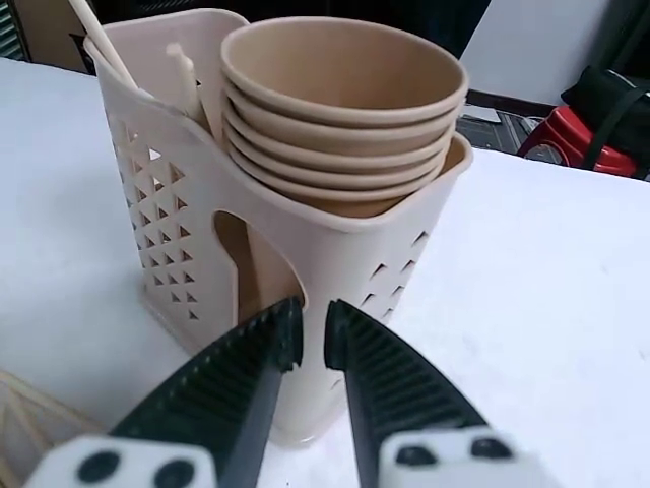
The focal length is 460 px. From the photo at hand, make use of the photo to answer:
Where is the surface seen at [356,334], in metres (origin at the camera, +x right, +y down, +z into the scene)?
(0.006, 0.024, 0.121)

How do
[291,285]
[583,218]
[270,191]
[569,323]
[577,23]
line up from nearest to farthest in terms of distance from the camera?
[270,191] < [291,285] < [569,323] < [583,218] < [577,23]

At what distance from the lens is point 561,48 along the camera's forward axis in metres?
1.77

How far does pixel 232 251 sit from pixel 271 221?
4.4 centimetres

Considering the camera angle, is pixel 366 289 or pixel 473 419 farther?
pixel 366 289

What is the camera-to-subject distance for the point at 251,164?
13.4 centimetres

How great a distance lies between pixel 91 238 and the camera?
31.0cm

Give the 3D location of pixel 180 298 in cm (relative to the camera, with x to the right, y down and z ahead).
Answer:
(-7.9, 2.7, 23.4)

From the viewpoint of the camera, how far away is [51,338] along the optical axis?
256 millimetres

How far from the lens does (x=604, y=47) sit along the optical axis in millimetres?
1749

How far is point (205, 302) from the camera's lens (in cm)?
21.3

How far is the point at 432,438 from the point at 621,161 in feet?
4.11

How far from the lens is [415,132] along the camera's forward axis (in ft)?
0.39

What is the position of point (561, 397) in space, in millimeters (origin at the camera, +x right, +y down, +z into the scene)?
(136, 92, 277)

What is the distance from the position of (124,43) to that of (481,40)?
186.7cm

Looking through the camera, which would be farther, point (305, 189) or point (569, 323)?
point (569, 323)

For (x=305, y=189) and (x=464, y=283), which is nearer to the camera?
(x=305, y=189)

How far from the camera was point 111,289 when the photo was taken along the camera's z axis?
0.28 metres

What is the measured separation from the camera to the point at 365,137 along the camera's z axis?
0.11 metres

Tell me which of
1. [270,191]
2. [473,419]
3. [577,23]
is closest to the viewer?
[473,419]

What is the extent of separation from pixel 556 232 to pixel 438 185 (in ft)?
0.96

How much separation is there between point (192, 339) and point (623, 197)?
41.1 cm

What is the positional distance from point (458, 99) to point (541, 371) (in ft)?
0.74
